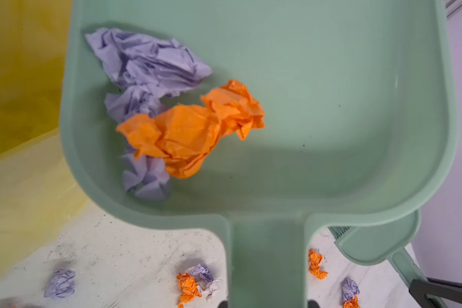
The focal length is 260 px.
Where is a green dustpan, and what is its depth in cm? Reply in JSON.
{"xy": [323, 24], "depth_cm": 13.5}
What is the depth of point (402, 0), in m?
0.134
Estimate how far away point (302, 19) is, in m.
0.134
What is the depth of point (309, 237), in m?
0.080
